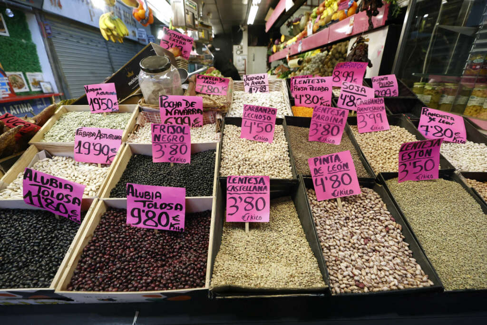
Can you measure the wooden crate seen at (128, 295) to the handwritten price tag seen at (53, 194) in cm? Leave out the unit.
32.9
Of the two, the wooden crate seen at (128, 295) and the handwritten price tag seen at (53, 194), which one is farther back?
handwritten price tag
Who is nearer to the camera, the spot at (160, 83) or the red bean pile seen at (143, 256)?
red bean pile seen at (143, 256)
Let me know the depth of the green lentil pile seen at (267, 252). Give it in cm. Leave out the unit.
55.6
In this picture, how far from the camera is the white bean pile seen at (195, 135) in cm? Leave out the unit.
84.5
Is the distance from the camera to the spot at (33, 241) greater than the distance to the spot at (474, 74)?
No.
How far is the spot at (291, 213) from me, looking through this camera in cm? Leave out the unit.
65.6
